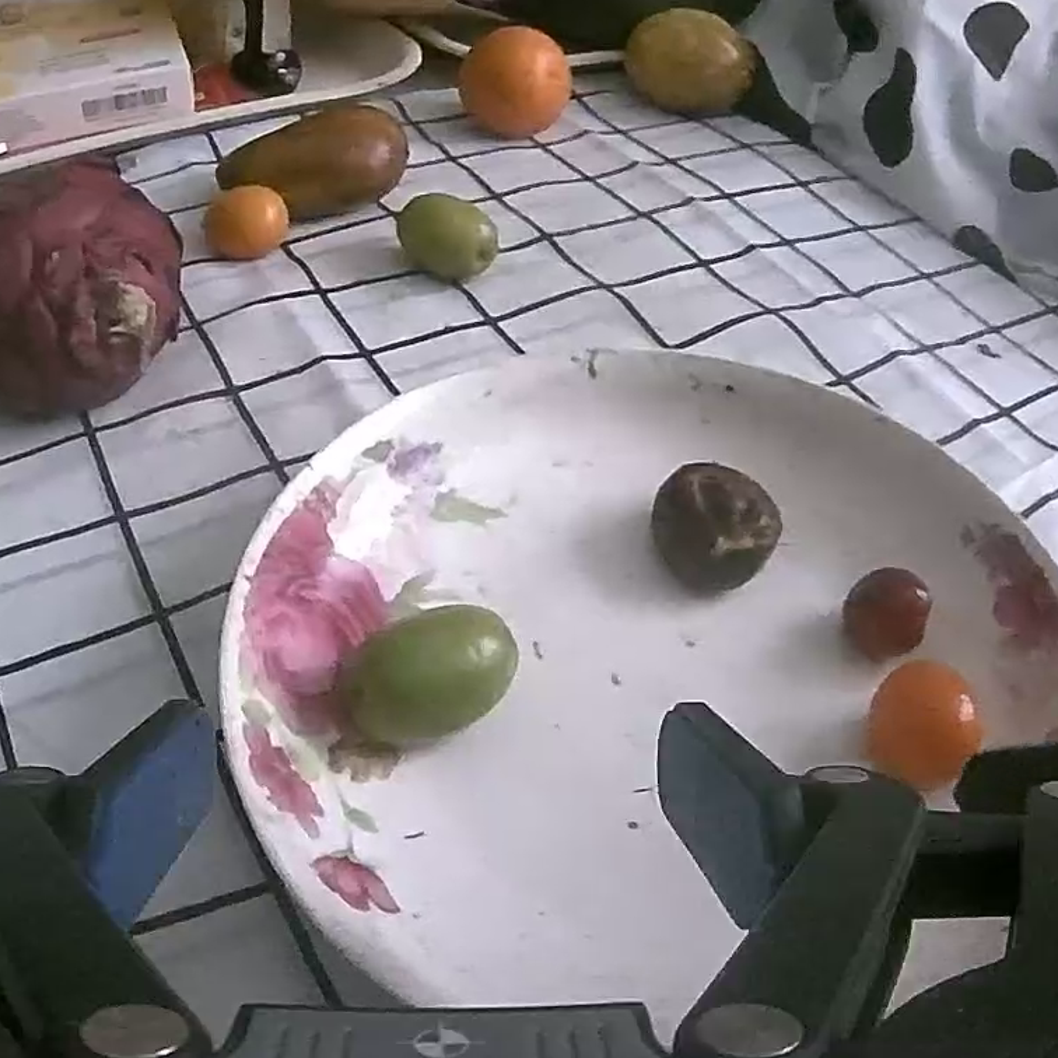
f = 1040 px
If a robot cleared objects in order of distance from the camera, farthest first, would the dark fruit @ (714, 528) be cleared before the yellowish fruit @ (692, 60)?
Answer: no
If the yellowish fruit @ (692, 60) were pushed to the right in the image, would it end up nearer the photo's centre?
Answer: no
